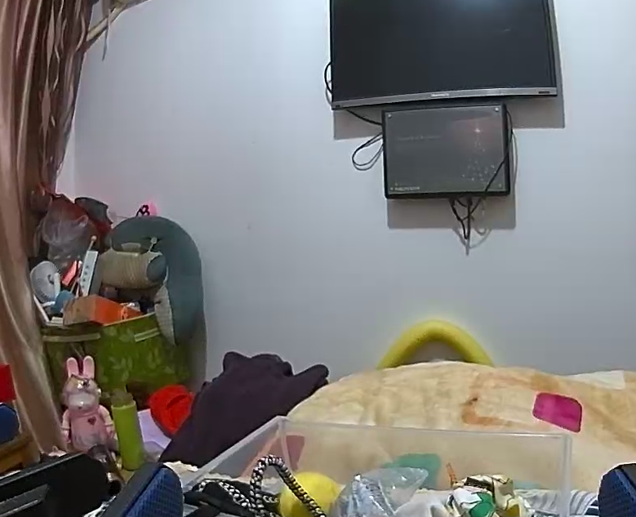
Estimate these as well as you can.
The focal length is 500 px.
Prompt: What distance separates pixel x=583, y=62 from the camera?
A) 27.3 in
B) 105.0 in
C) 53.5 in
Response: C

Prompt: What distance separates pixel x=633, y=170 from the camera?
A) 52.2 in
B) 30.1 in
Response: A

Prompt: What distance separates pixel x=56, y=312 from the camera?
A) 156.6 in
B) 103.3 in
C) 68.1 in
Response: C

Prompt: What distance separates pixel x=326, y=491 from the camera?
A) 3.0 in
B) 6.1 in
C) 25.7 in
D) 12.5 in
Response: D

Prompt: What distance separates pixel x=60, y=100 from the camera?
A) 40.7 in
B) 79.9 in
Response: B

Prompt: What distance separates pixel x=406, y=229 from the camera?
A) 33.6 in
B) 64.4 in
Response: B

